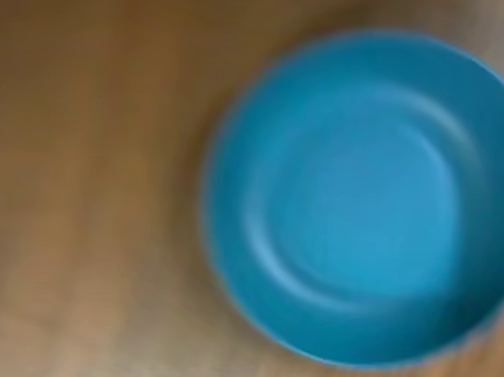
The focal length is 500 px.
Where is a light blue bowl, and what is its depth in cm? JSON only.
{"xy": [376, 176], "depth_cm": 33.4}
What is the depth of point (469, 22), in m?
0.316
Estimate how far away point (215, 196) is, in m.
0.329
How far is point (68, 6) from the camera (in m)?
0.360
